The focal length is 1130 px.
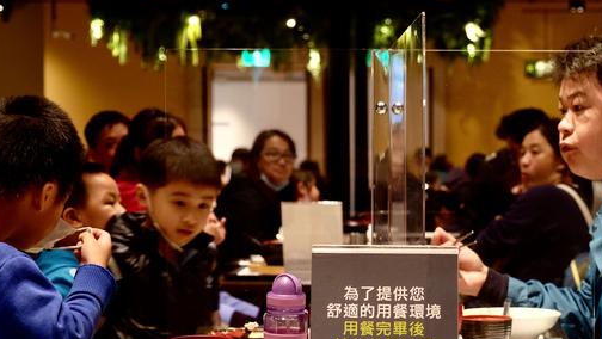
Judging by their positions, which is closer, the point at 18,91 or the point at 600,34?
the point at 600,34

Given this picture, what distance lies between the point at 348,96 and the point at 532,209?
2325mm

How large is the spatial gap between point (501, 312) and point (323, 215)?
117 cm

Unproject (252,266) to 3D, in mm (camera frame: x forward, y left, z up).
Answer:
(4511, 194, -390)

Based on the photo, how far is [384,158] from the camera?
2.84 m

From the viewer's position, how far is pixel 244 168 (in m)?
4.87

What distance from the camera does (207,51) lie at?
3754 millimetres

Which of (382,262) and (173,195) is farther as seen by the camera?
(173,195)

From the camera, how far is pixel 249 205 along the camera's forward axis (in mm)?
4453

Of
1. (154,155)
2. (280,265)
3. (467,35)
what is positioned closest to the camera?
(154,155)

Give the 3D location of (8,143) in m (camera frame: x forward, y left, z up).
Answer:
(2.08, 0.54, 0.05)

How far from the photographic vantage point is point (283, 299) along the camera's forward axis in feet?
7.21

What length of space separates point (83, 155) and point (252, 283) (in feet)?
7.22

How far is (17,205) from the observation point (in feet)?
6.83

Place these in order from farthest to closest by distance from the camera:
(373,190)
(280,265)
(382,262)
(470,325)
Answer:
1. (280,265)
2. (373,190)
3. (470,325)
4. (382,262)

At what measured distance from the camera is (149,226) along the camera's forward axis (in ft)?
11.3

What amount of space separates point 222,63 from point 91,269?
185 cm

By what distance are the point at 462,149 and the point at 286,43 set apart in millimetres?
2132

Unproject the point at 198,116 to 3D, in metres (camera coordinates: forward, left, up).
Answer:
(4.40, 0.40, 0.21)

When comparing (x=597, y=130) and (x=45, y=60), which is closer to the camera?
(x=597, y=130)

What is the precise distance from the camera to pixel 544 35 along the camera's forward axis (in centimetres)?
779

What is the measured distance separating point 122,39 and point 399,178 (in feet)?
16.6

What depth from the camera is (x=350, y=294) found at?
1776mm
